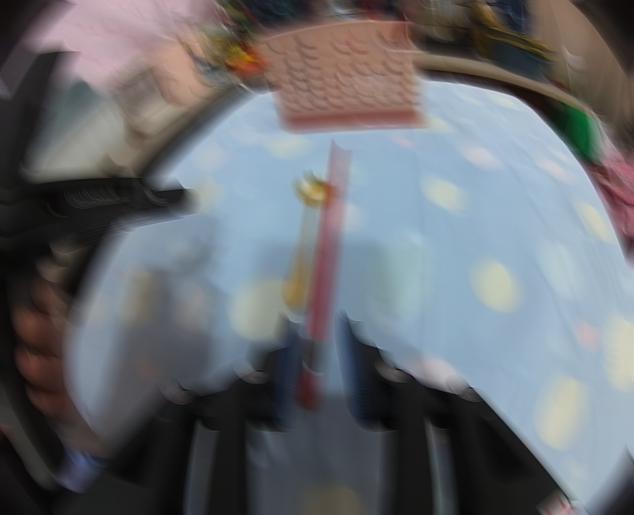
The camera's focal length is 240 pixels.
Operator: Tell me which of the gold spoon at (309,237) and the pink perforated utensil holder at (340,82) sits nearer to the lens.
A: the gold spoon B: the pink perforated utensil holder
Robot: A
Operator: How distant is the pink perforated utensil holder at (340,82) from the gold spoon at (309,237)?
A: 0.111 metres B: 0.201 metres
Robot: B
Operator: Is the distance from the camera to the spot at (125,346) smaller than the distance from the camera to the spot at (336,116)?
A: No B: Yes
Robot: B
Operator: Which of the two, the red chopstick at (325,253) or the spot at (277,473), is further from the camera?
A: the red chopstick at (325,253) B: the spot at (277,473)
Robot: A
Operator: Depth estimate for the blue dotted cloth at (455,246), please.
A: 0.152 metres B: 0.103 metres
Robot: A
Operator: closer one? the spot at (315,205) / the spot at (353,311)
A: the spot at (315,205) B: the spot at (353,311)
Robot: B
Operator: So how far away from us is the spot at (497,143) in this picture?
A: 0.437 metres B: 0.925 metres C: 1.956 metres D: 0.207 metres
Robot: D
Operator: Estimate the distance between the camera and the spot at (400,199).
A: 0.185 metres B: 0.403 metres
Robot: A
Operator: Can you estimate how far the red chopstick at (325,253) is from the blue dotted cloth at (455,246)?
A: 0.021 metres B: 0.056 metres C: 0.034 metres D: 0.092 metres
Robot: D
